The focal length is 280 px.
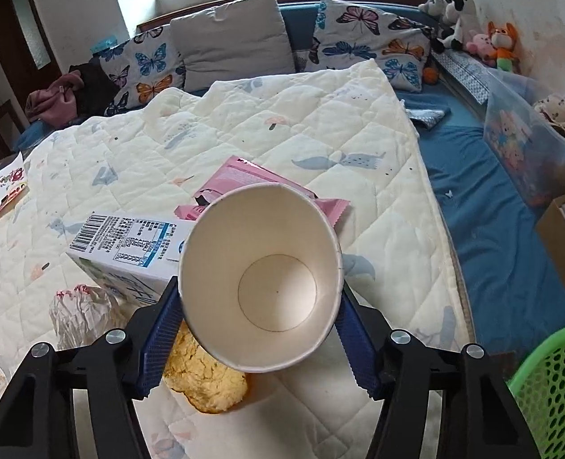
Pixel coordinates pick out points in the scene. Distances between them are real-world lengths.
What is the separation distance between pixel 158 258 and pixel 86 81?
1.848m

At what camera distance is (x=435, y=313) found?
160 mm

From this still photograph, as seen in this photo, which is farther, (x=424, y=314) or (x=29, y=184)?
(x=29, y=184)

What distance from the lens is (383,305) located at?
0.172 meters

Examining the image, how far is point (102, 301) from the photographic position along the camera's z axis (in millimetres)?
150

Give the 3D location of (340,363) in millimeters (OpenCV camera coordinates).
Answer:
(37, 82, 153)

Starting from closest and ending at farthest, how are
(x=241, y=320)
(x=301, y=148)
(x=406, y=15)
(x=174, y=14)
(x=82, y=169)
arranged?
1. (x=241, y=320)
2. (x=301, y=148)
3. (x=82, y=169)
4. (x=406, y=15)
5. (x=174, y=14)

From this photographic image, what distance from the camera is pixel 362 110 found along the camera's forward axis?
0.313m

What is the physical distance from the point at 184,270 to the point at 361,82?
37.3 centimetres

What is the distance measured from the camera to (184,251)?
4.27 inches

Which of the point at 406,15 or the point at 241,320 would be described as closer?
the point at 241,320

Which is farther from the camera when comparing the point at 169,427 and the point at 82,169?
the point at 82,169

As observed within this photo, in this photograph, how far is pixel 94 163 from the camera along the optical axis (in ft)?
1.105

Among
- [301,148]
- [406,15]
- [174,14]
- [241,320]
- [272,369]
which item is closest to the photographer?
[272,369]

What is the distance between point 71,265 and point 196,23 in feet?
4.611

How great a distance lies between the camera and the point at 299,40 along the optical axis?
3.845ft

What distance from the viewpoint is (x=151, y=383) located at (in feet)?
0.211

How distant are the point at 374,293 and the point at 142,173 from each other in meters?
0.284

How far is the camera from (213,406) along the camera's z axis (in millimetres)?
132

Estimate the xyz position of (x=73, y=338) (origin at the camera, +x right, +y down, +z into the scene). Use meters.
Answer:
(-0.132, 0.074, 0.131)

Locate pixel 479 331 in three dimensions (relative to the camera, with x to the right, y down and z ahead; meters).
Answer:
(0.390, 0.205, 0.410)

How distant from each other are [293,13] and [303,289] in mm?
1469

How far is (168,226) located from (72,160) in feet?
1.244
